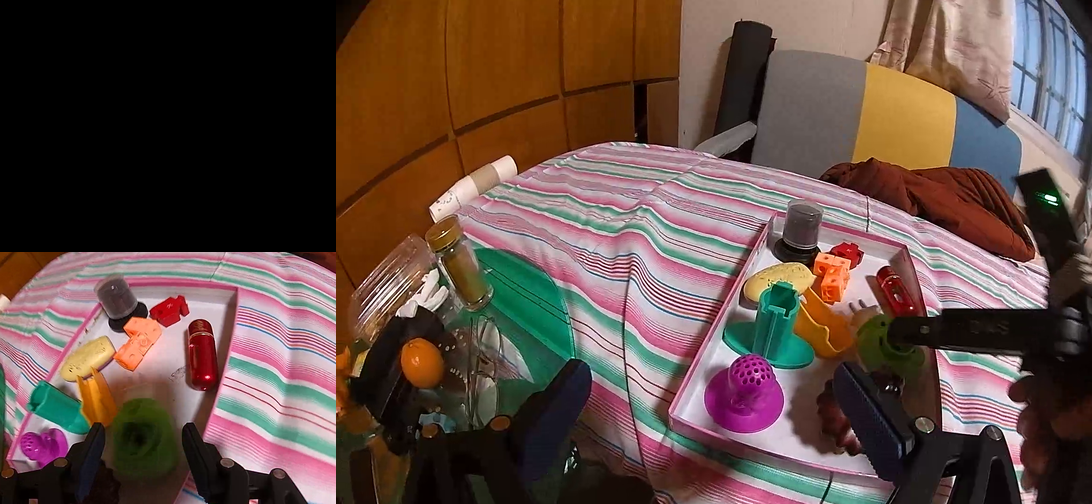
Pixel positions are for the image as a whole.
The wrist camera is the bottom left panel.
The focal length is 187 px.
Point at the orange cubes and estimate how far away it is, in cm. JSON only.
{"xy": [138, 344], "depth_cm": 19.7}
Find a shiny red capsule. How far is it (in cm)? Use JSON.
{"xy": [201, 356], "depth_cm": 15.7}
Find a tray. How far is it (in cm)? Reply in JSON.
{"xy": [168, 352], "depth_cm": 20.2}
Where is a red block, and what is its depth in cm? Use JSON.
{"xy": [169, 311], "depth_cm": 21.3}
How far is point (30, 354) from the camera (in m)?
0.282
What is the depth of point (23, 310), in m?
0.456
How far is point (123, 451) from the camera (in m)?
0.130
